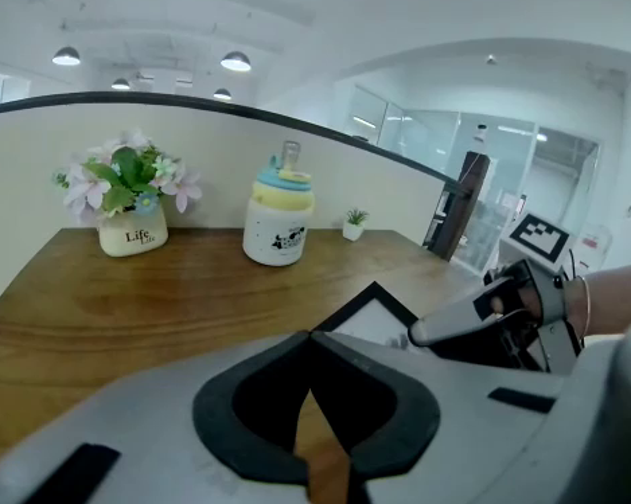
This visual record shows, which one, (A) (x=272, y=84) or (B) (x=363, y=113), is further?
(A) (x=272, y=84)

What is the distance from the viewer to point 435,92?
8.702 feet

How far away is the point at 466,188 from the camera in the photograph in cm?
110.4

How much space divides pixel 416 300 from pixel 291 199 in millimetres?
298

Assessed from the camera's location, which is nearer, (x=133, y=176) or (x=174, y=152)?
(x=133, y=176)

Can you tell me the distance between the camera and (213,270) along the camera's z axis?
0.305 metres

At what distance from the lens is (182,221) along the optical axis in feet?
1.270

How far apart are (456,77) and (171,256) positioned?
14.231 ft

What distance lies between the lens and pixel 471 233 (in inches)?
108.45

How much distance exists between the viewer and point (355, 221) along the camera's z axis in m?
0.553

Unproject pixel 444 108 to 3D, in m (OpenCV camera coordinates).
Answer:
(2.259, -2.404, 2.650)

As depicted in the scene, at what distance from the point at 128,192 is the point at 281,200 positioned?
22.3 centimetres

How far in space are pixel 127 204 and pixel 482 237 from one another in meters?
3.701

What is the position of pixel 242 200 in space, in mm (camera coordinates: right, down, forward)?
(-167, -116, 436)

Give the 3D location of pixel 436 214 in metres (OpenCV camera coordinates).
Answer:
(0.702, -0.207, 1.068)

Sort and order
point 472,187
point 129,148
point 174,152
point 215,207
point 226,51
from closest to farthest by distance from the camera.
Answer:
point 129,148, point 174,152, point 215,207, point 472,187, point 226,51

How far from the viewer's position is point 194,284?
0.267 m

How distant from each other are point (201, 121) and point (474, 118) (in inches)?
153.33

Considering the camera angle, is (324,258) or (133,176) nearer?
(133,176)

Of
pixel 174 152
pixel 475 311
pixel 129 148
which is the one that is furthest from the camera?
pixel 174 152

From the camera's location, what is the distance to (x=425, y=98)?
2.830 metres

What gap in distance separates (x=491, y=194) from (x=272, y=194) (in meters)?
3.524

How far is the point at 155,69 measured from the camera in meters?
2.763
